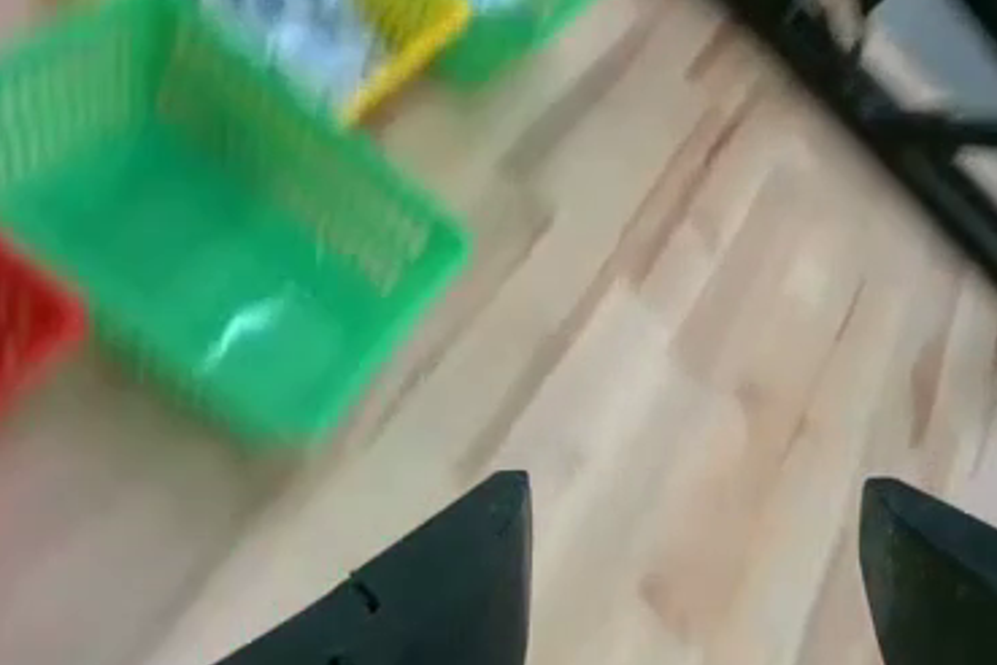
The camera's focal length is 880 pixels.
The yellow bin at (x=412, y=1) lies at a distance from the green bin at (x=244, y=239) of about 0.143 m.
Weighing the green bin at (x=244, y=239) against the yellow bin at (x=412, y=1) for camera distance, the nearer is the green bin.
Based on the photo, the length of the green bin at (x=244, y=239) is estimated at 0.151 m.
